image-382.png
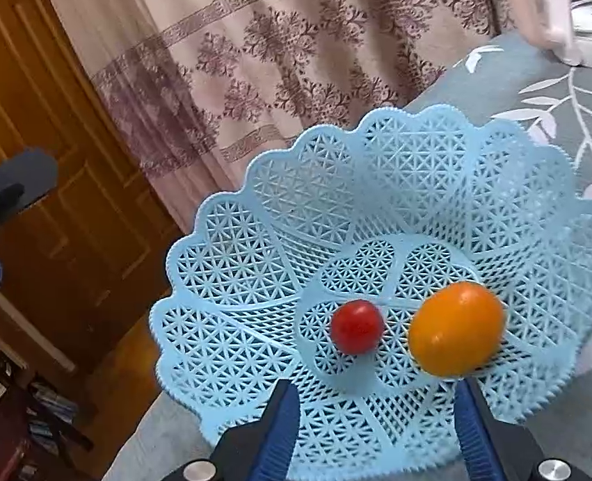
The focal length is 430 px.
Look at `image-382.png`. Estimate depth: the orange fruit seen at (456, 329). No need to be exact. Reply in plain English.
The orange fruit seen at (456, 329) lies at roughly 16 centimeters from the camera.
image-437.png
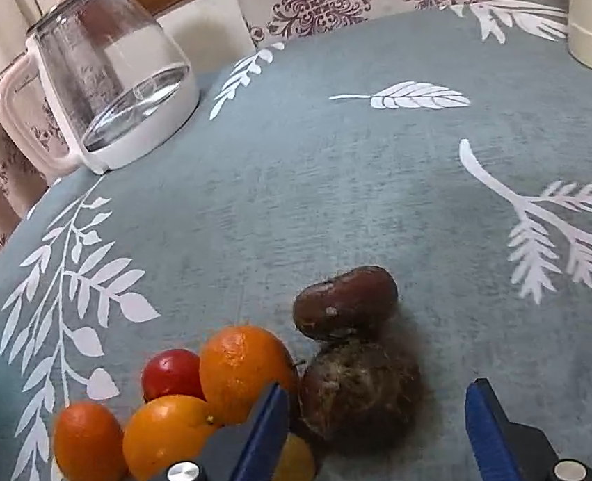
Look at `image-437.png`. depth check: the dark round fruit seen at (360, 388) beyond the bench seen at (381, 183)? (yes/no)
no
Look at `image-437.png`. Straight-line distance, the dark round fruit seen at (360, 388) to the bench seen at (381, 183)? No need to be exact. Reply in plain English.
The straight-line distance between the dark round fruit seen at (360, 388) and the bench seen at (381, 183) is 13 centimeters.
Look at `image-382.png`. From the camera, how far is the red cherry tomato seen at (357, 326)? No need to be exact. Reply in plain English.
Judging by eye, the red cherry tomato seen at (357, 326) is 19 centimeters from the camera.
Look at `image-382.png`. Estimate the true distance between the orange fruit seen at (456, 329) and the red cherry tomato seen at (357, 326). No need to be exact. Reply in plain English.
The orange fruit seen at (456, 329) and the red cherry tomato seen at (357, 326) are 5 centimeters apart.
